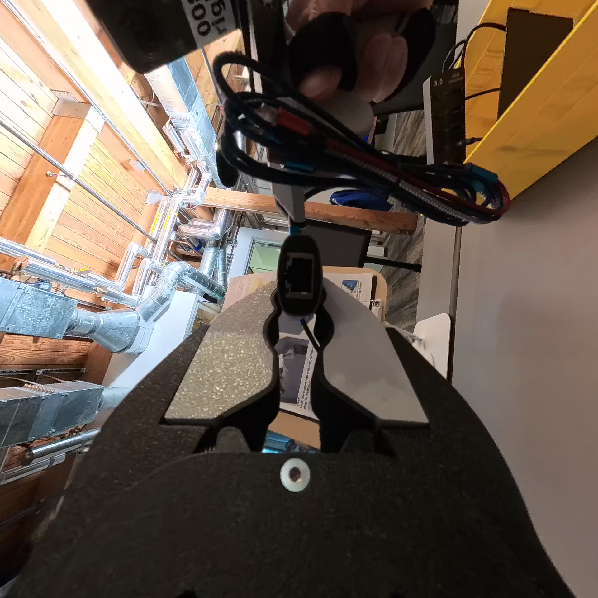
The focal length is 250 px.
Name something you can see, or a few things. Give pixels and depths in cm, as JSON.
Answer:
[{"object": "grey USB hub", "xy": [299, 281], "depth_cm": 9.3}]

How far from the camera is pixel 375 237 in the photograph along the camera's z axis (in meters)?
4.854

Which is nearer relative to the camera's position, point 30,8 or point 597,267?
point 597,267

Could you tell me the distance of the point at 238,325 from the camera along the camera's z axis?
0.094 metres

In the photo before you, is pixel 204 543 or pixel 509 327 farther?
pixel 509 327

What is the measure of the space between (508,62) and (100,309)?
3.627m

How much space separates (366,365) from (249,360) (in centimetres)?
3.7

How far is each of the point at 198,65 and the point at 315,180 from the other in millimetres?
5111

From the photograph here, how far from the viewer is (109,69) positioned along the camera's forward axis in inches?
76.65

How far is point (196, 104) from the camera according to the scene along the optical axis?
2625mm

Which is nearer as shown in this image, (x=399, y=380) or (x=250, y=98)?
(x=399, y=380)

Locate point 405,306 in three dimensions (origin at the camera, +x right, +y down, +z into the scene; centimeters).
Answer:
(123.5, 8.5, 292.2)

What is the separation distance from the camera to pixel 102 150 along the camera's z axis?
8.538ft

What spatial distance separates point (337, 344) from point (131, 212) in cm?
381.1

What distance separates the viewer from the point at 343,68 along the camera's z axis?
12.5cm

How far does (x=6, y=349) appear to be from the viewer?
2.083 meters

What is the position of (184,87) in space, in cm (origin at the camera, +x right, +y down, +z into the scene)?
(-109.3, -201.5, 238.9)

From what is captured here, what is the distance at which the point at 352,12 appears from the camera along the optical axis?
0.138 metres
